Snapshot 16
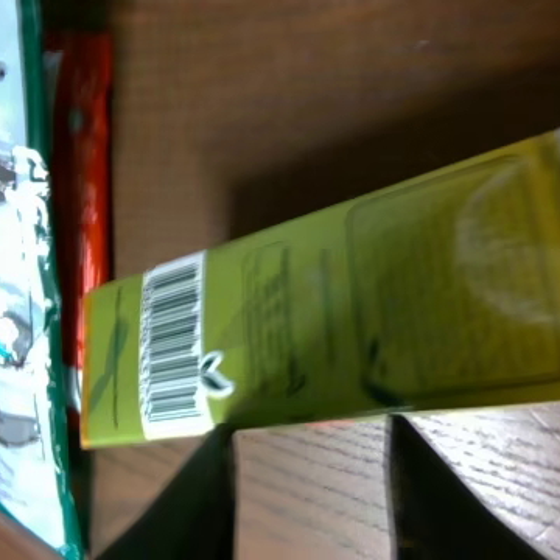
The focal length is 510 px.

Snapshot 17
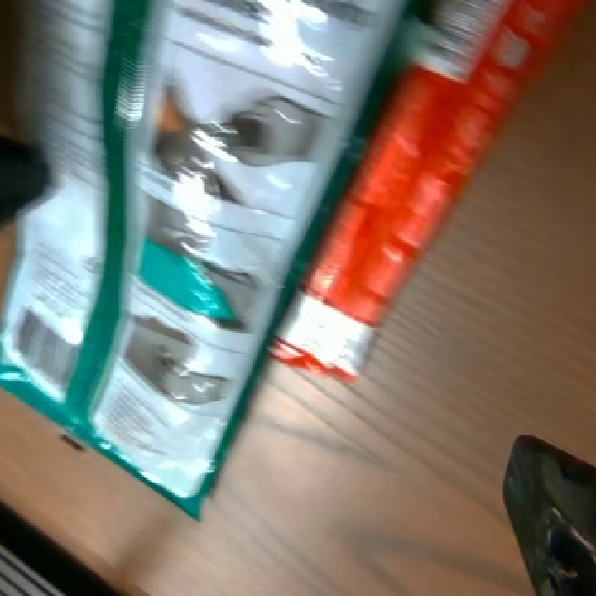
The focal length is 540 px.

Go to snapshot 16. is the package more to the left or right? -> Right.
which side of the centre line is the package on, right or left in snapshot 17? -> Left.
